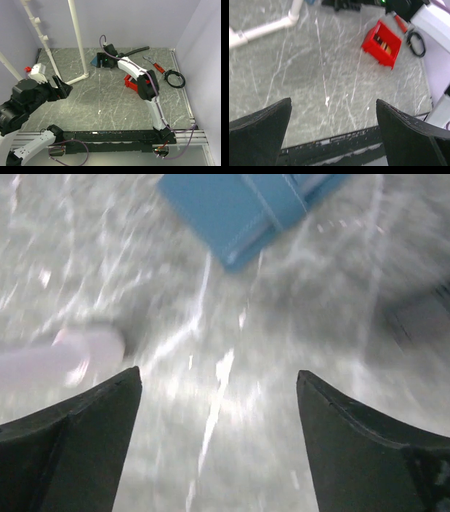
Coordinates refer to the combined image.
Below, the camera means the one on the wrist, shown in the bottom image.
Q: Left or right: where is the blue card holder @ x=247, y=202 relative to the jaws? Format: JSON
A: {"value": "right"}
Q: left/right distance from the fingertips to the white pipe @ x=10, y=365
Report lengths in cm. Format: JSON Use signs: + is left.
A: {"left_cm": 12.0}
Q: How much further along its pointing direction must the tool tip go to reach the level of the blue card holder @ x=247, y=202 (cm)? Format: JSON
A: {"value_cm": 10.7}
Q: How far ahead of your fingertips is the white pipe @ x=10, y=365, counting only the way the gripper faces (cm)? Format: JSON
A: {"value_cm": 2.0}
